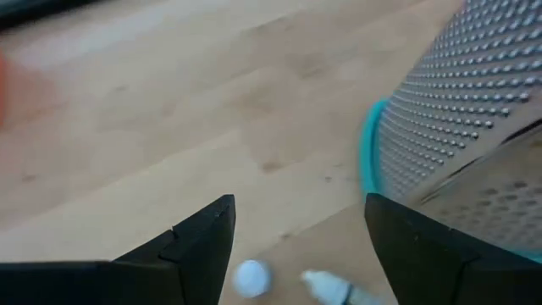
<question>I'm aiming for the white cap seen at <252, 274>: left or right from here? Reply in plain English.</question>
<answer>For alignment with the white cap seen at <252, 274>, the direction of travel is left.</answer>
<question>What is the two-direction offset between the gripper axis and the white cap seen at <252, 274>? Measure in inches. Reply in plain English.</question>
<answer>Aligning the claw with the white cap seen at <252, 274> in the tool frame takes 0.8 in left and 2.1 in down.</answer>
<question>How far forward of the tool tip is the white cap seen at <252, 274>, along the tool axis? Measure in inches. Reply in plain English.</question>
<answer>The axial distance from the jaws to the white cap seen at <252, 274> is 0.7 in.</answer>
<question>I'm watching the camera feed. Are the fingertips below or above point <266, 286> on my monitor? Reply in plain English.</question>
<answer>In the image, the fingertips are above point <266, 286>.</answer>
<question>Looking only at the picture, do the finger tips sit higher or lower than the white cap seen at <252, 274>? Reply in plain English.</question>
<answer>The finger tips are higher in the picture.</answer>
